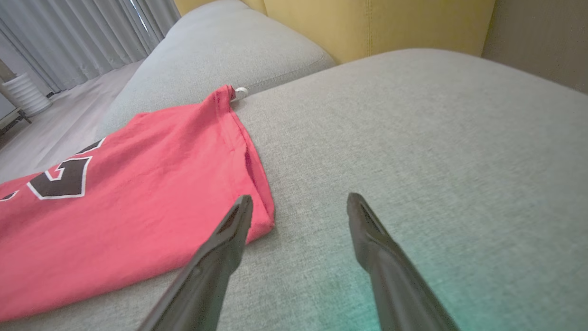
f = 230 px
- Work out whether pixel x=48, y=218 or pixel x=458, y=317 is the more distant one.
- Pixel x=48, y=218 is further away.
- Pixel x=56, y=222 nearer to the lens than pixel x=547, y=319? Answer yes or no.
- no
- Find out if pixel x=161, y=254 is farther than 12 inches from the camera
Answer yes or no.
- no
